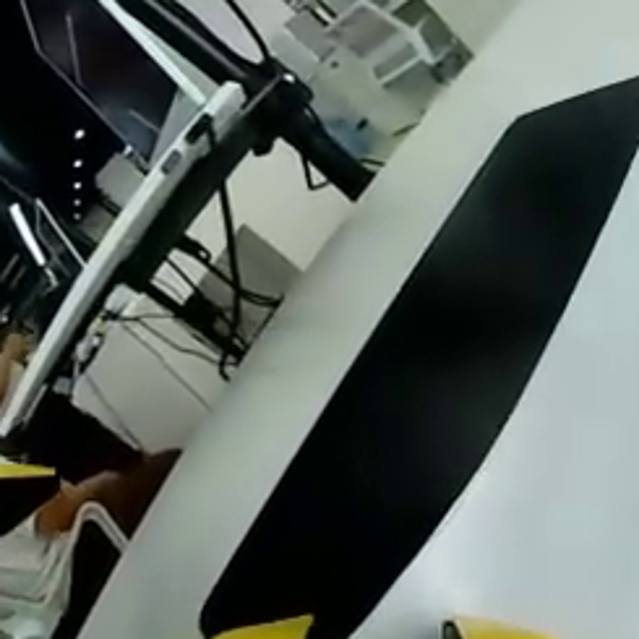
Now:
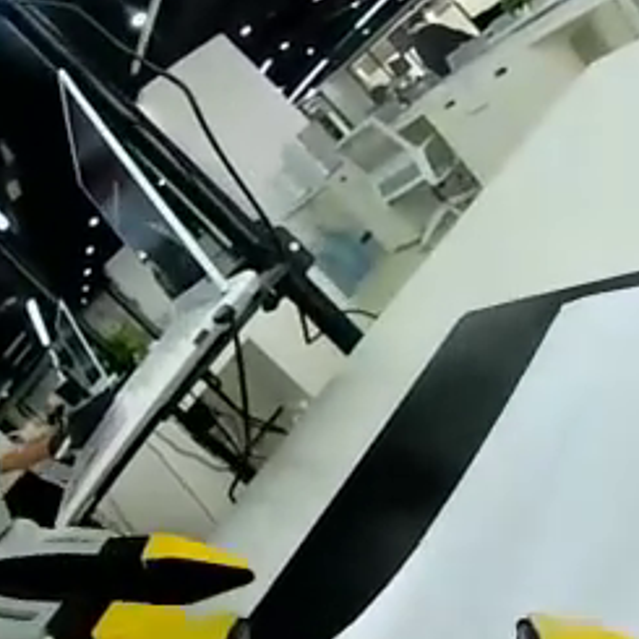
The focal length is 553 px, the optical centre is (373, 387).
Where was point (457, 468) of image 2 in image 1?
[560, 282]
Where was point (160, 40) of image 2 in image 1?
out of view
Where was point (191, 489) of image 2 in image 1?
[191, 389]
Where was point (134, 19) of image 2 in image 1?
out of view
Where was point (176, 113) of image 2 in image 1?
hidden
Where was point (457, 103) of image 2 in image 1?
out of view
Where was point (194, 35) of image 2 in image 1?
out of view
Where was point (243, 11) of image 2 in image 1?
out of view
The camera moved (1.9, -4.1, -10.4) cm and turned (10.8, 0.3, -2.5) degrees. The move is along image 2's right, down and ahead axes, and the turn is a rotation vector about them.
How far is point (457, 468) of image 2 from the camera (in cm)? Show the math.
Match in image 1: (560, 282)
Lens distortion: too large to triangulate
Estimated depth ≈ 28.5 cm
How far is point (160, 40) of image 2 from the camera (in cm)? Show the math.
Match in image 1: out of view, so can't triangulate
Estimated depth ≈ 371.4 cm
